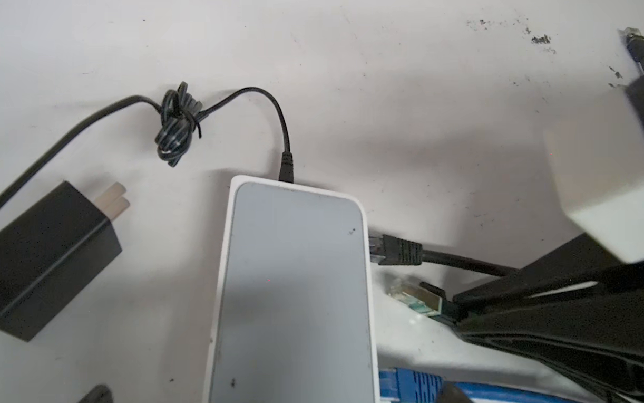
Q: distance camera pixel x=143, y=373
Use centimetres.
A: Roughly 13.8 centimetres from the viewpoint.
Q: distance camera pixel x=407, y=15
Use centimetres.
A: Roughly 32.4 centimetres from the viewpoint.
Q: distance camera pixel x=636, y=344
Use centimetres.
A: Roughly 13.5 centimetres from the viewpoint.
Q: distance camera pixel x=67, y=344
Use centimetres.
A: Roughly 13.2 centimetres from the viewpoint.
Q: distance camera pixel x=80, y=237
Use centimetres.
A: Roughly 12.1 centimetres from the viewpoint.
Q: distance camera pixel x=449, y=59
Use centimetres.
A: Roughly 31.2 centimetres from the viewpoint.
